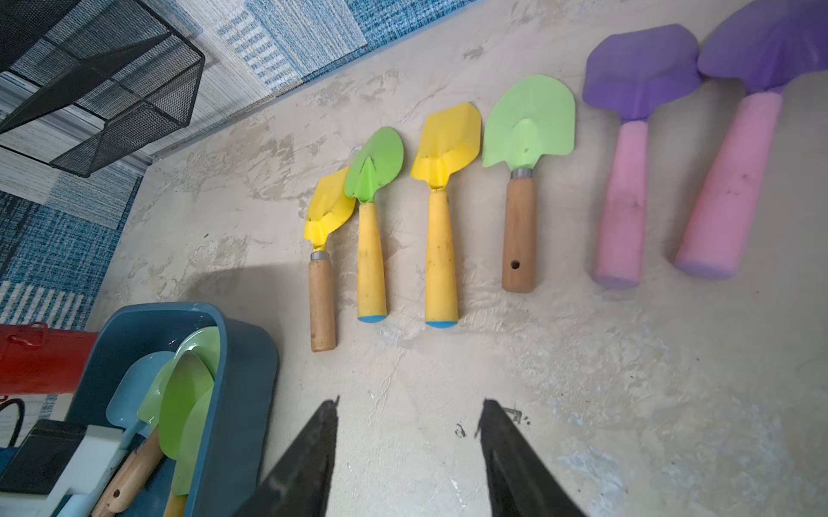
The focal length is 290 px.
Measured in the wrist cam image, the purple shovel at column 642, row 72's vertical distance from the end effector's aim line is 105 mm up.
Measured in the wrist cam image, the yellow shovel at column 450, row 141's vertical distance from the end effector's aim line is 58 mm up.
Depth-wise, along the approach, the purple shovel at column 642, row 72 lies in front of the fingers by 171 mm.
Measured against the claw, the yellow shovel at column 450, row 141 lies right.
From the lens, the yellow shovel at column 450, row 141 is about 255 mm away.
